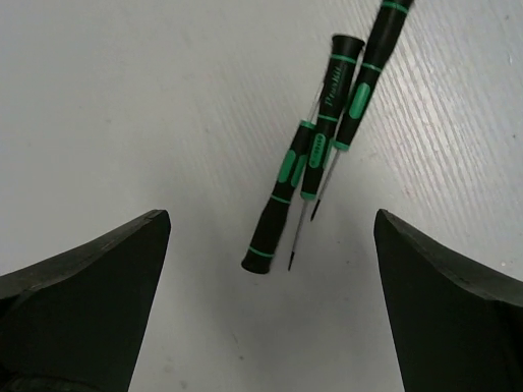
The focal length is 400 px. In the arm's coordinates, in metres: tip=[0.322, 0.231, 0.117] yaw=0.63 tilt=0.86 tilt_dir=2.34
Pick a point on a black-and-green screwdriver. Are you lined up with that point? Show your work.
Black-and-green screwdriver: at (346, 48)
Where the gripper would land if lowered straight down: (302, 198)
Offset right in the picture ≈ 0.025 m
Offset up in the picture ≈ 0.087 m
Picture right, in the arm's axes = (cos(yaw), sin(yaw)) = (cos(0.63), sin(0.63)) = (0.808, 0.589)
Picture up, in the arm's axes = (-sin(yaw), cos(yaw)) = (-0.589, 0.808)
Move = offset right · picture right + offset up · picture up = 0.025 · (0.808, 0.589) + 0.087 · (-0.589, 0.808) = (-0.031, 0.085) m
Target = tip + move = (0.322, 0.231) + (-0.031, 0.085) = (0.291, 0.316) m
Length of the move = √((-0.031)² + 0.085²) = 0.090 m
Lined up (within 0.02 m)? 0.090 ≥ 0.02, so no
